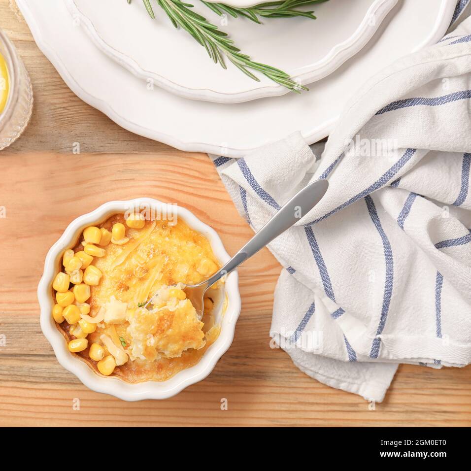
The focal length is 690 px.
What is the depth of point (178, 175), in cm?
43.9
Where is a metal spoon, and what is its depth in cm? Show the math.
Location: (259, 238)
Edge pixels: (144, 306), (327, 181)
Span in pixels = sqrt((327 - 144)^2 + (306 - 181)^2) = 222 px
Actual span: about 12.4 cm
Depth = focal length * actual span / span in pixels = 690 * 12.4 / 222 = 38.5 cm
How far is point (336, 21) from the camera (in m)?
0.415
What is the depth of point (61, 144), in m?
0.439
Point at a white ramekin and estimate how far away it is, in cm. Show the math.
Location: (116, 383)
Edge pixels: (60, 238), (204, 377)
Span in pixels = sqrt((204 - 60)^2 + (377 - 238)^2) = 200 px
Actual span: about 11.6 cm
Depth = focal length * actual span / span in pixels = 690 * 11.6 / 200 = 40.0 cm
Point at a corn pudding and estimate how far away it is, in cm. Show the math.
Location: (125, 292)
Edge pixels: (112, 215), (159, 379)
Span in pixels = sqrt((159 - 112)^2 + (379 - 215)^2) = 171 px
Actual span: about 10.1 cm
Depth = focal length * actual span / span in pixels = 690 * 10.1 / 171 = 40.8 cm
